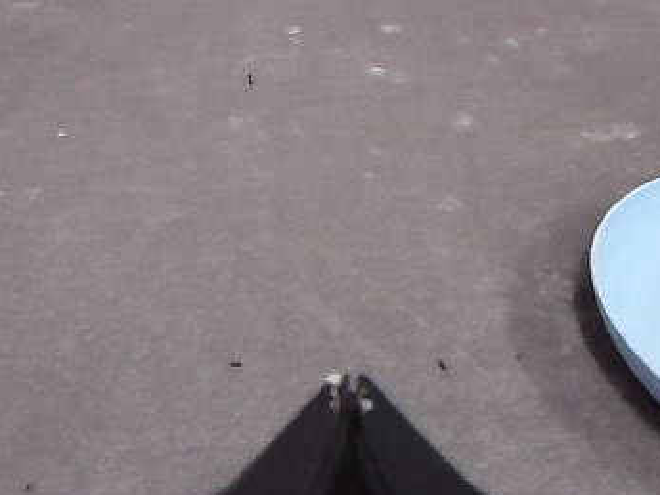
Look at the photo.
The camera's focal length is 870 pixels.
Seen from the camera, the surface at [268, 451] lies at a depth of 4.1 inches.
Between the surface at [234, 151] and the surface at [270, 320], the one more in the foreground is the surface at [270, 320].
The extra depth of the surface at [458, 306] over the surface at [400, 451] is 9.2 inches.
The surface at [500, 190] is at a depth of 16.3 inches.
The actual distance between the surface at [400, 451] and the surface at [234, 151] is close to 13.8 inches.
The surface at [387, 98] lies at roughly 19.6 inches from the camera.
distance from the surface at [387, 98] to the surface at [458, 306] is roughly 7.6 inches
